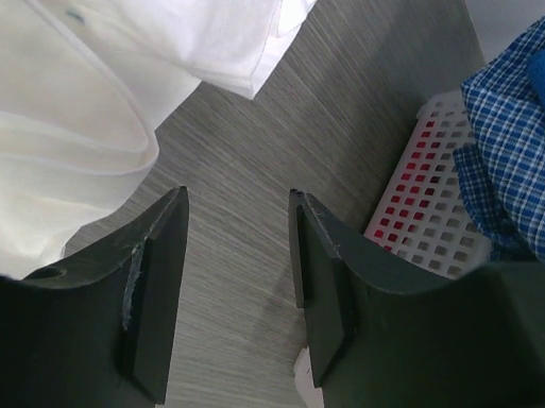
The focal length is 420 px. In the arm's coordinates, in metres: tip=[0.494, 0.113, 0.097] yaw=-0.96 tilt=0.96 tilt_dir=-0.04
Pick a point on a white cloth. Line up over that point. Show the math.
White cloth: pixel (68, 19)
Spot straight below the gripper: (140, 168)
Gap right in the image ≈ -0.036 m
Gap up in the image ≈ 0.065 m
Image right, in the arm's axes = (cos(yaw), sin(yaw)) = (cos(-0.96), sin(-0.96)) = (0.574, -0.819)
Image up, in the arm's axes = (-sin(yaw), cos(yaw)) = (0.819, 0.574)
Move = gap right * image right + gap up * image up = -0.036 * (0.574, -0.819) + 0.065 * (0.819, 0.574) = (0.033, 0.067) m
New position = tip + move = (0.494, 0.113) + (0.033, 0.067) = (0.527, 0.180) m
Length of the move = sqrt(0.033^2 + 0.067^2) = 0.075 m
Lined up to begin with (within 0.02 m)? 0.075 >= 0.02, so no
